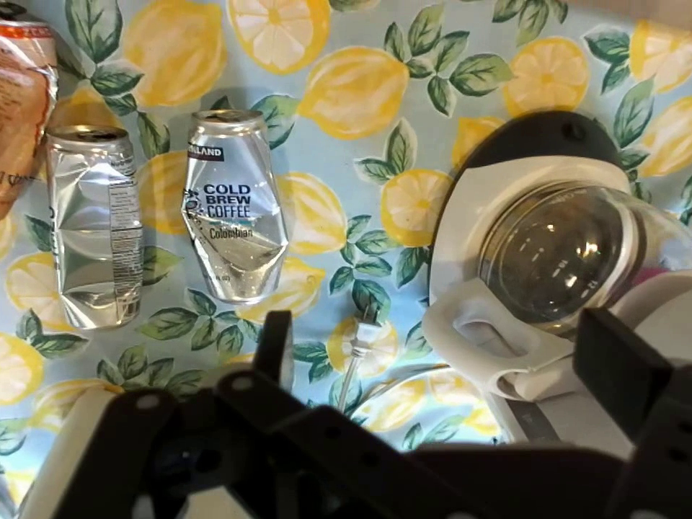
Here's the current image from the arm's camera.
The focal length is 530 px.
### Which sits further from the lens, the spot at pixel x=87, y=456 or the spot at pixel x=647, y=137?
the spot at pixel x=647, y=137

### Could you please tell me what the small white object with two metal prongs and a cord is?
It is an electrical plug.

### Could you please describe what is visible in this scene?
Two crumpled metal cans lie on a light blue surface patterned with lemons and green leaves, with part of an orange package at the left edge. To the right is a white and black item with a clear rounded part and a handle, and a white plug with a cord rests near the middle. Dark gripper parts appear along the bottom of the photo.

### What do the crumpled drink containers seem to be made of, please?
Thin, shiny metal

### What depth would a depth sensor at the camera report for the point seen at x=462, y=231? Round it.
45 cm

